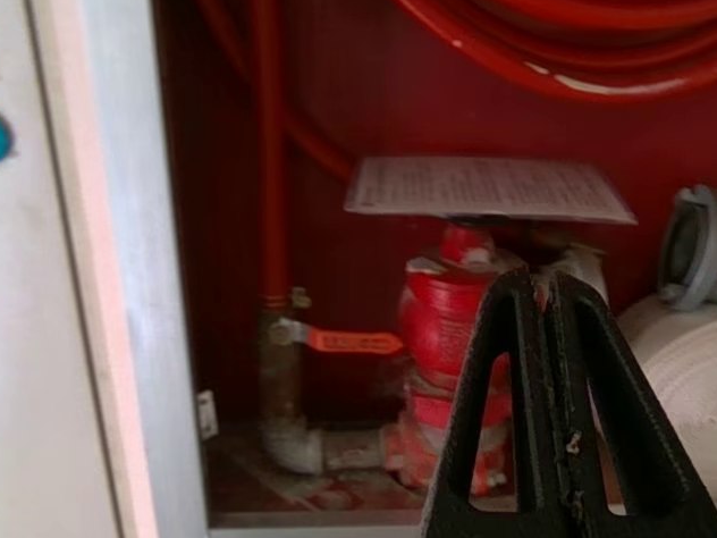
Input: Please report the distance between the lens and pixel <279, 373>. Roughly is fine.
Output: 62 centimetres
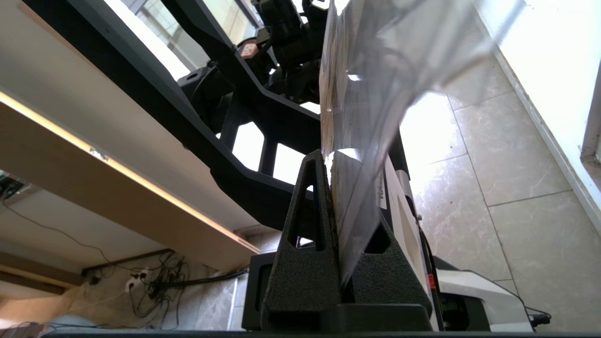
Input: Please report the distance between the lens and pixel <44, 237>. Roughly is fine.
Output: 192 centimetres
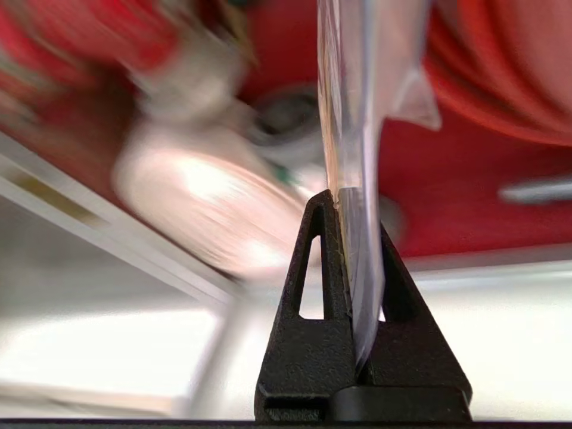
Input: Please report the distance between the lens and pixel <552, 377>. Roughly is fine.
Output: 38 centimetres
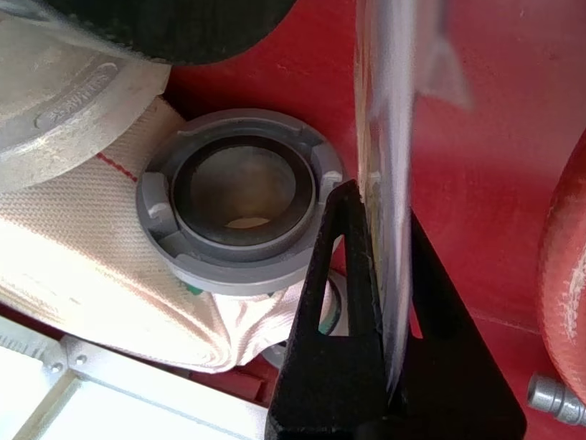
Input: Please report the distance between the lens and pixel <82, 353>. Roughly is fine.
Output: 45 centimetres
